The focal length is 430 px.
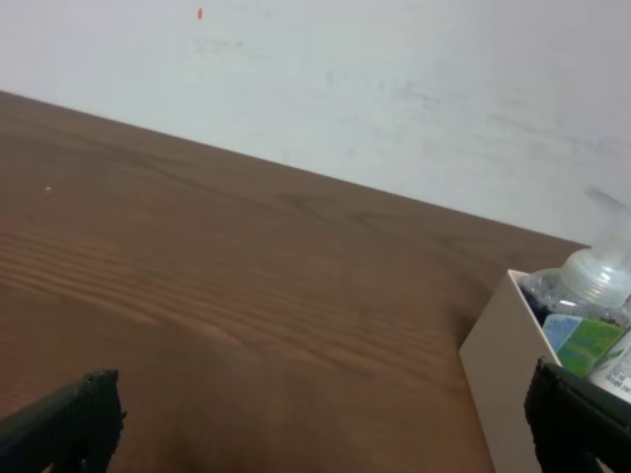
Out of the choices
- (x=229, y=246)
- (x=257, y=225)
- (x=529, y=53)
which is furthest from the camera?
(x=529, y=53)

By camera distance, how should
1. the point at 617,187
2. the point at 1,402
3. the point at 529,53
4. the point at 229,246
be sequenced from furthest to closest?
the point at 617,187 → the point at 529,53 → the point at 229,246 → the point at 1,402

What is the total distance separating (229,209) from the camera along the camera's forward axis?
1.583ft

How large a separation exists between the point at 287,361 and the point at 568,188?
0.498 m

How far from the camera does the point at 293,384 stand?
0.302m

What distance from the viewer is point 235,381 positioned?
0.955 ft

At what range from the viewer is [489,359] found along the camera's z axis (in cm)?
31.6

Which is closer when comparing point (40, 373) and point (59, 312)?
point (40, 373)

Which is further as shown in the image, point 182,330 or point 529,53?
point 529,53

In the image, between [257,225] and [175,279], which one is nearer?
[175,279]

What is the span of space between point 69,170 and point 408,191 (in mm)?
436

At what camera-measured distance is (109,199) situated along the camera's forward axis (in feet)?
1.452

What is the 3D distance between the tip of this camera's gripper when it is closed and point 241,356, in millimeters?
228

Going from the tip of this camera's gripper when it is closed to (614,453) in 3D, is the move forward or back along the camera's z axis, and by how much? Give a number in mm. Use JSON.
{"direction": "back", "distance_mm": 28}

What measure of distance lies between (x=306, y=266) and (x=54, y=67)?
17.98 inches

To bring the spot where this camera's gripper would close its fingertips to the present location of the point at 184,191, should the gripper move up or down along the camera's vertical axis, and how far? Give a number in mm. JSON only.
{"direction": "up", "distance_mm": 86}

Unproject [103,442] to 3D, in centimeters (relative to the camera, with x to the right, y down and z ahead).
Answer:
(-4.4, 4.2, 8.7)

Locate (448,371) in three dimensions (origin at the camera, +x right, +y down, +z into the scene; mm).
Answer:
(109, 110, 348)

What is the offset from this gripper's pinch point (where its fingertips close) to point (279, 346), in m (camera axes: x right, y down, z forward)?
(-0.027, 0.050, 0.233)

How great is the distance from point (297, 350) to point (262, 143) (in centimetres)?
35.8

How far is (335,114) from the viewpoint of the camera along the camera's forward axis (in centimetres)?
57.4

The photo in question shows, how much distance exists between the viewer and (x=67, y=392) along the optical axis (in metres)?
0.081

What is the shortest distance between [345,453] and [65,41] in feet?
1.963

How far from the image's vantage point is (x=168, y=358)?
0.967ft

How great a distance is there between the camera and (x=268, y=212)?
0.497 m

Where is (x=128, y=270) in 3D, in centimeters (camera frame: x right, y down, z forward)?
(-15.8, 2.8, 35.9)

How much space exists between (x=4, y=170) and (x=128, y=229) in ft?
0.528
